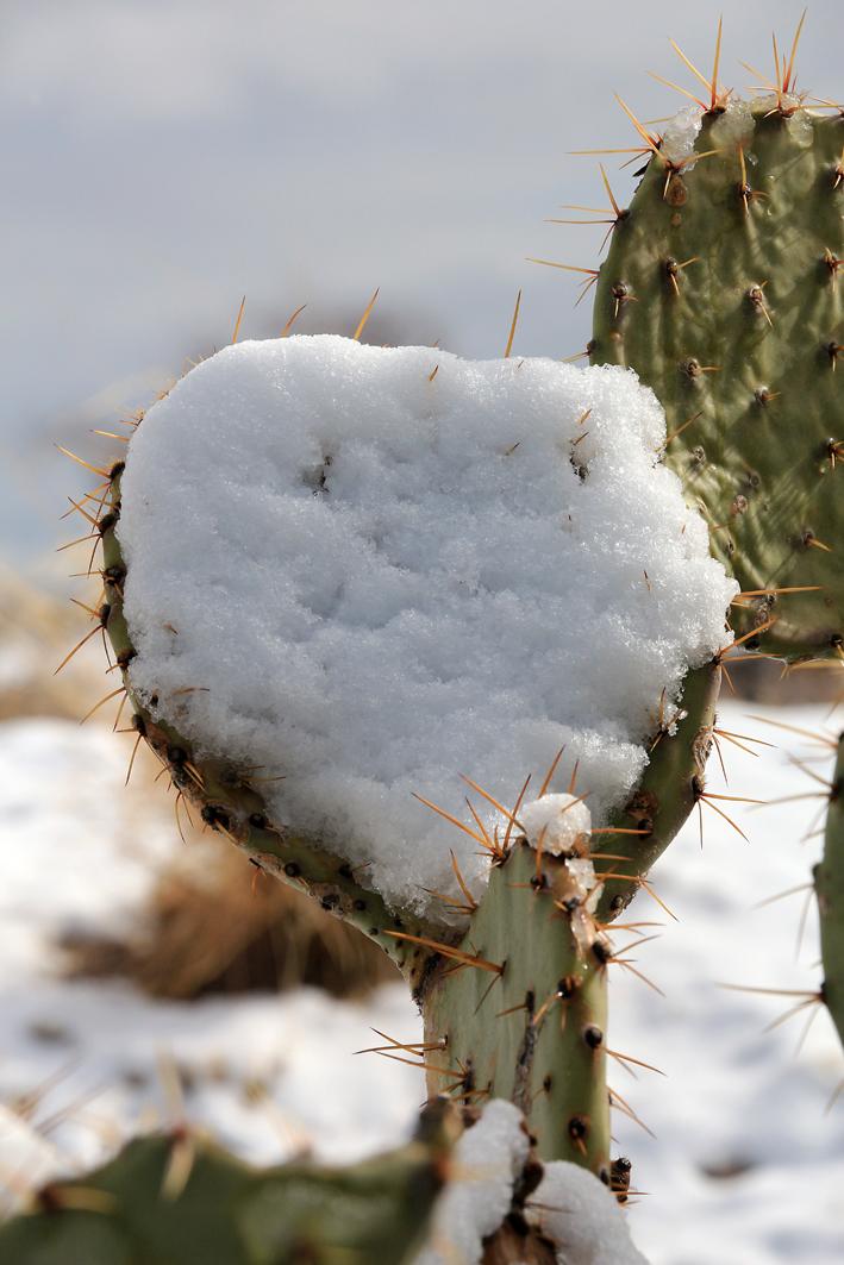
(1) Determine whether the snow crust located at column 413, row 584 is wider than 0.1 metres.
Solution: yes
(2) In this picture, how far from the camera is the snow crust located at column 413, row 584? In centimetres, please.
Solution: approximately 53.4 centimetres
